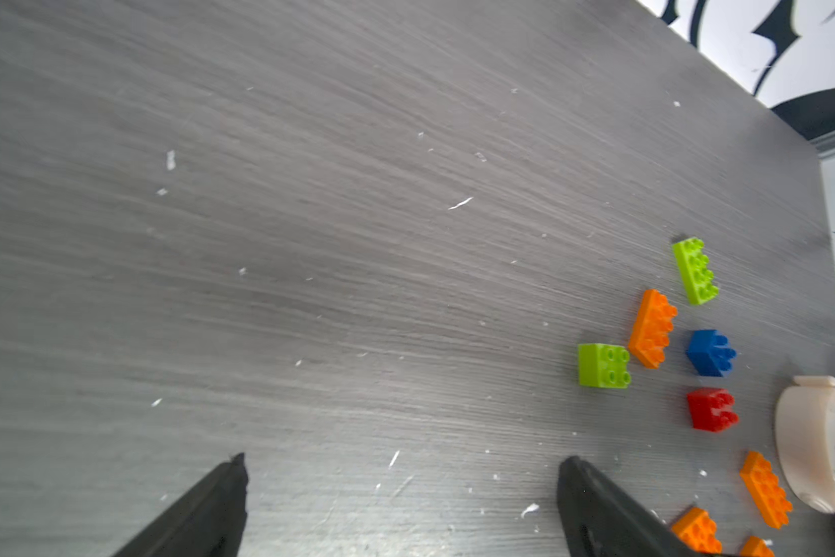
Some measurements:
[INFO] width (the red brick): 4.0 cm
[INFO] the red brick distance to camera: 31.3 cm
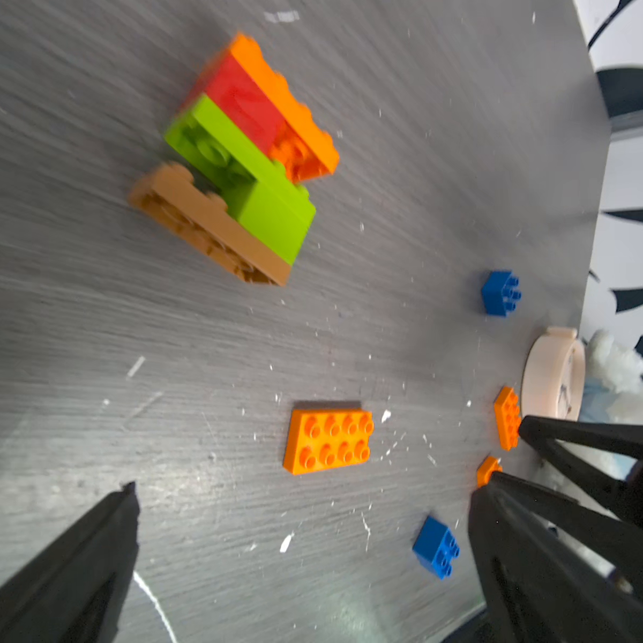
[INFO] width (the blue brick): 4.0 cm
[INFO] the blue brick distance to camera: 30.1 cm
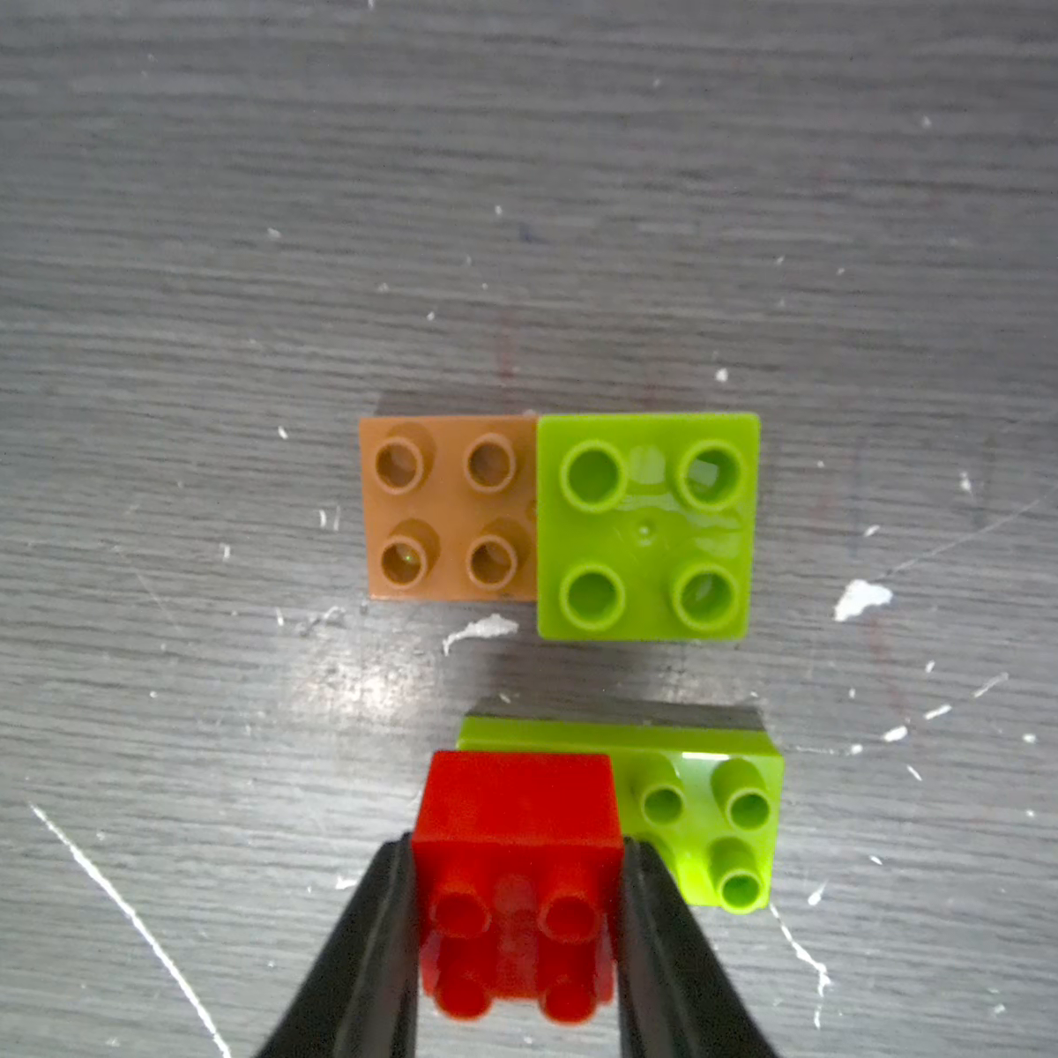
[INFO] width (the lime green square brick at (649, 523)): 3.1 cm
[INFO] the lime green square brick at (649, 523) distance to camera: 8.4 cm
